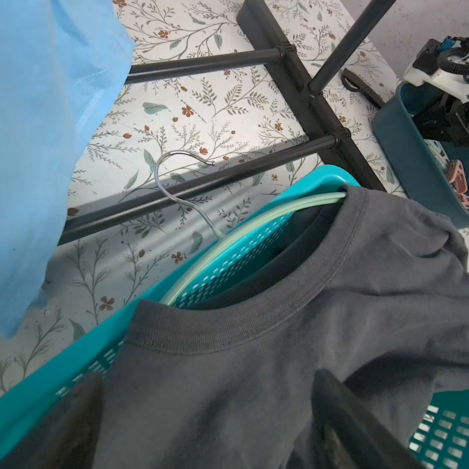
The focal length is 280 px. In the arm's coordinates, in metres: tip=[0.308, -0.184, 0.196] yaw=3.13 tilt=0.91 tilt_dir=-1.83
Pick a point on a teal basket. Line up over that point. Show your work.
Teal basket: at (466, 460)
Going straight down, the gripper lands at: (177, 372)
Offset right in the image ~ 0.035 m
Offset up in the image ~ -0.009 m
Image right, in the arm's axes = (cos(yaw), sin(yaw)) = (cos(3.13), sin(3.13)) = (-1.000, 0.012)
Image up, in the arm's axes = (-sin(yaw), cos(yaw)) = (-0.012, -1.000)
Move = offset right * image right + offset up * image up = 0.035 * (-1.000, 0.012) + (-0.009) * (-0.012, -1.000) = (-0.035, 0.009) m
Target = tip + move = (0.308, -0.184) + (-0.035, 0.009) = (0.273, -0.175) m
Distance to move = sqrt((-0.035)**2 + 0.009**2) = 0.036 m
Lined up already (within 0.02 m)? 0.036 >= 0.02, so no
